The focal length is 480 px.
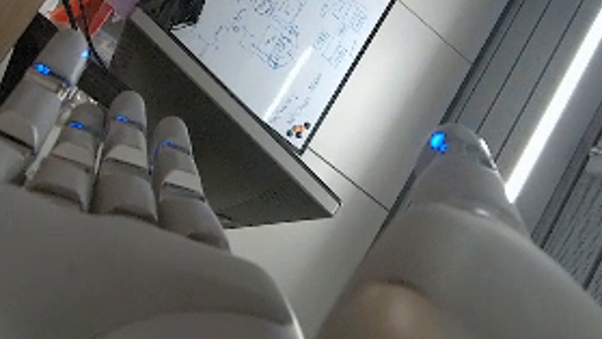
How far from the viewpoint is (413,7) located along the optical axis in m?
2.419

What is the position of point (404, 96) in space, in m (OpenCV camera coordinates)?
(0.503, -0.356, 2.493)

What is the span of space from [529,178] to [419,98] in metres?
0.764

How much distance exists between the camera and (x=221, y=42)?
1.939m

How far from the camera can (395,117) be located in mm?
2497

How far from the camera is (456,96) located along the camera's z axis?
8.571 feet

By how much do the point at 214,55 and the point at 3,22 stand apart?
5.264ft

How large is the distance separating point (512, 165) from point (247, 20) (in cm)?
121.4

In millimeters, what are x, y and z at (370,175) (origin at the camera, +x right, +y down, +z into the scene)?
(328, 14, 2526)

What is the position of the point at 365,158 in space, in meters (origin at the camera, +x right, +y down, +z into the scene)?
(0.307, -0.065, 2.505)

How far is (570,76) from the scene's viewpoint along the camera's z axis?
192.7cm

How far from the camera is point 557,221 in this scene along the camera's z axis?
1854mm

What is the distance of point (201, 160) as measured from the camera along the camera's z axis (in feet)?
2.357

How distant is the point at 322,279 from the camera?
2.512 metres

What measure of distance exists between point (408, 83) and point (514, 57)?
493 millimetres

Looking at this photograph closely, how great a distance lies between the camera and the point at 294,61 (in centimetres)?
207.7
